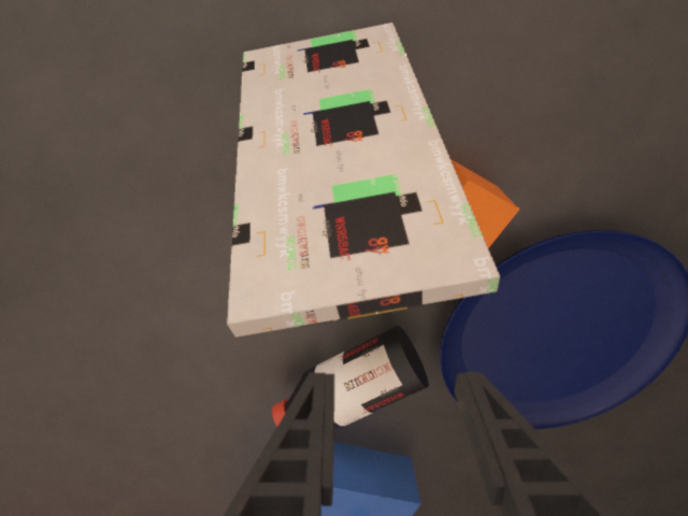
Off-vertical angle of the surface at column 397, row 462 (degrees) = 0°
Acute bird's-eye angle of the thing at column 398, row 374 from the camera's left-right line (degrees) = 31°
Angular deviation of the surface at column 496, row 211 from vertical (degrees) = 90°
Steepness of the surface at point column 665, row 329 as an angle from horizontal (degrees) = 21°
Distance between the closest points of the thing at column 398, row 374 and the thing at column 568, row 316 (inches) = 0.6 inches
